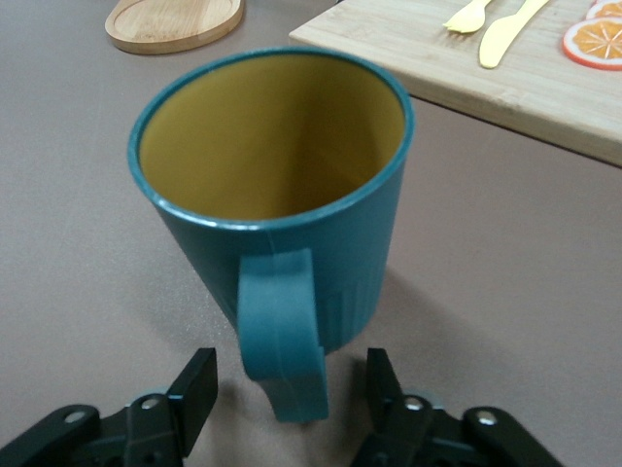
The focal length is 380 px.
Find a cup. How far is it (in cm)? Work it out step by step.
Pixel: (266, 156)
Opposite edges: (225, 58), (373, 313)
Size in pixels = sqrt((373 - 225)^2 + (313 - 58)^2) = 295 px
True size: about 11.2 cm
Depth = focal length * true size / size in pixels = 380 * 11.2 / 295 = 14.4 cm
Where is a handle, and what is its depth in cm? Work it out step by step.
Pixel: (282, 349)
Opposite edges: (240, 343), (317, 333)
Size in pixels = sqrt((317 - 240)^2 + (343 - 333)^2) = 78 px
True size: about 1.7 cm
Depth = focal length * true size / size in pixels = 380 * 1.7 / 78 = 8.3 cm
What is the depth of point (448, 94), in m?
0.260
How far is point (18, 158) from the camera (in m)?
0.267
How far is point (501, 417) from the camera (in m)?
0.104
